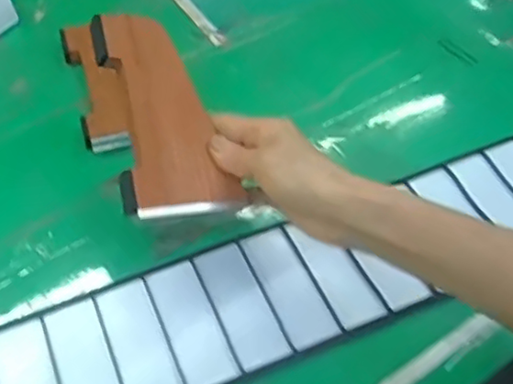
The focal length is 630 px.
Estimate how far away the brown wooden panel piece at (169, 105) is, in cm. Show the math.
Opposite edges: (148, 17), (187, 216)
True size ~ 14.2 cm
Apparent size = sqrt((187 - 148)**2 + (216 - 17)**2) = 203 px
Depth = focal length * true size / apparent size = 630 * 14.2 / 203 = 44.1 cm
